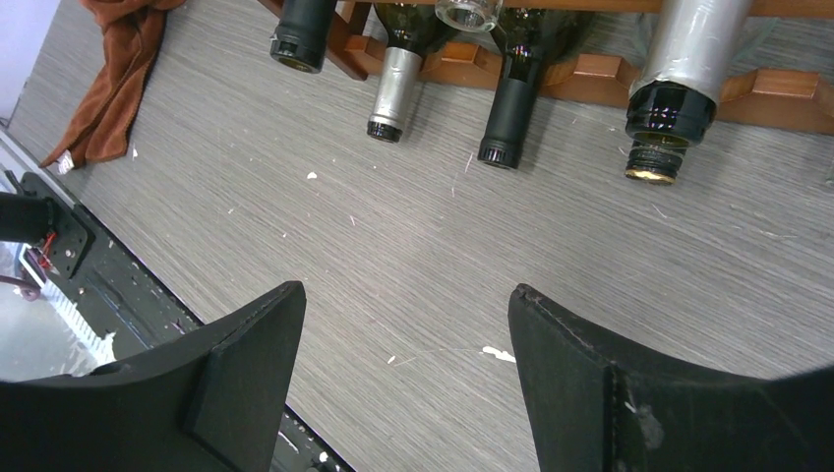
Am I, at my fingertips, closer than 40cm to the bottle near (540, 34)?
yes

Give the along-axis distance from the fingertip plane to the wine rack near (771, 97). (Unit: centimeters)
12.3cm

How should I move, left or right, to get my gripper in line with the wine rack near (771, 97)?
right

